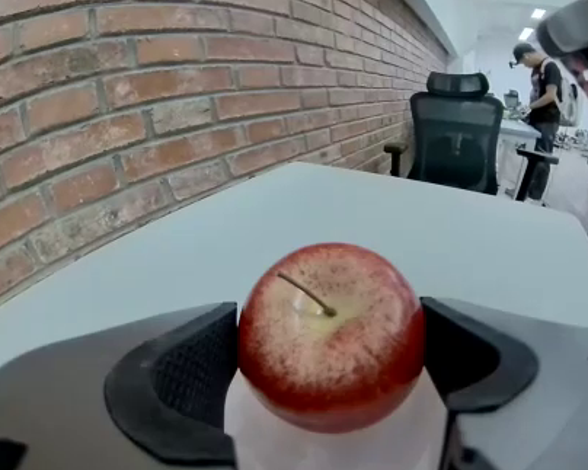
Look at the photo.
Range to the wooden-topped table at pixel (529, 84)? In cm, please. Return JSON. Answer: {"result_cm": null}
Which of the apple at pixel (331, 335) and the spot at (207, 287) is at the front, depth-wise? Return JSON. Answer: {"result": "apple at pixel (331, 335)"}
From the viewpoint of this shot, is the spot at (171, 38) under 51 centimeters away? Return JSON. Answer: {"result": true}
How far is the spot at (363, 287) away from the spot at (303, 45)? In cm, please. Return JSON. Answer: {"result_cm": 60.2}
